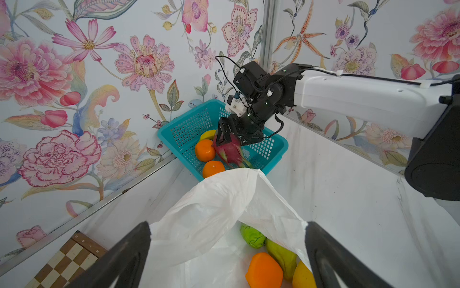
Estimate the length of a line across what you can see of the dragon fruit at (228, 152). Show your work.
True size ≈ 7.1 cm
Endpoints: (220, 157), (240, 147)
Size in pixels = √((240 - 220)² + (157 - 147)²) = 22 px
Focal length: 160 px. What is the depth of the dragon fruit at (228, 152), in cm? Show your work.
Distance from the camera = focal length × true size / size in pixels = 160 × 7.1 / 22 = 51.6 cm
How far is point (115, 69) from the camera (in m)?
0.394
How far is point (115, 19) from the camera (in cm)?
35.2
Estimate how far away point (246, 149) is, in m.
0.581
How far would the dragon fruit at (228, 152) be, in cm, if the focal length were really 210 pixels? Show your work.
Distance from the camera = focal length × true size / size in pixels = 210 × 7.1 / 22 = 67.8 cm
